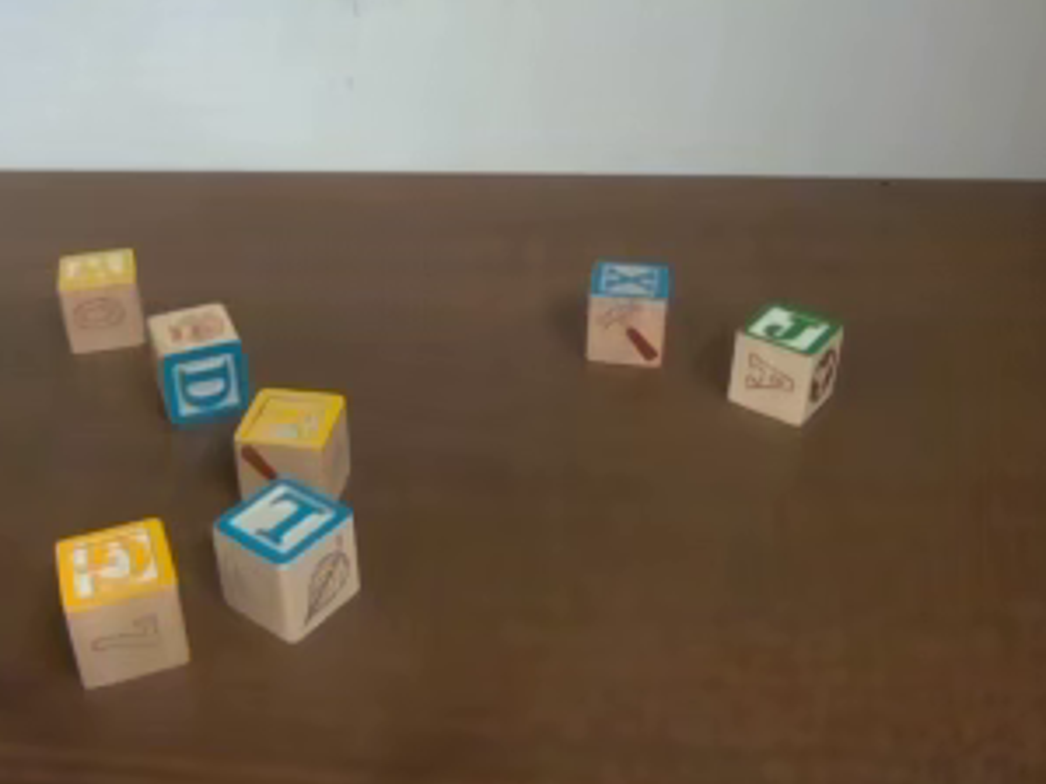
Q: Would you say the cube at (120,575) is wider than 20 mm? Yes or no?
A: Yes
